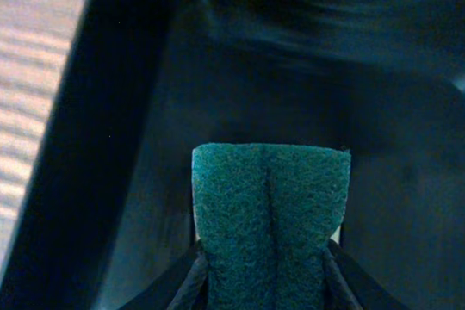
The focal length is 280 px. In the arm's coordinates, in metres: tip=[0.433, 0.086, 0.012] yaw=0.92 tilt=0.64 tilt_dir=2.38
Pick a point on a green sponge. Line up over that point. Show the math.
Green sponge: pixel (268, 202)
Where the gripper would land: (262, 254)
Gap right in the image: about 0.001 m
Gap up in the image: about 0.017 m
Image right, in the arm's axes = (cos(yaw), sin(yaw)) = (cos(0.92), sin(0.92)) = (0.606, 0.796)
Image up, in the arm's axes = (-sin(yaw), cos(yaw)) = (-0.796, 0.606)
Move = gap right * image right + gap up * image up = 0.001 * (0.606, 0.796) + 0.017 * (-0.796, 0.606) = (-0.013, 0.011) m
Target = tip + move = (0.433, 0.086) + (-0.013, 0.011) = (0.420, 0.097) m
Distance to move = sqrt((-0.013)^2 + 0.011^2) = 0.017 m
Lined up to begin with (within 0.02 m)? 0.017 < 0.02, so yes
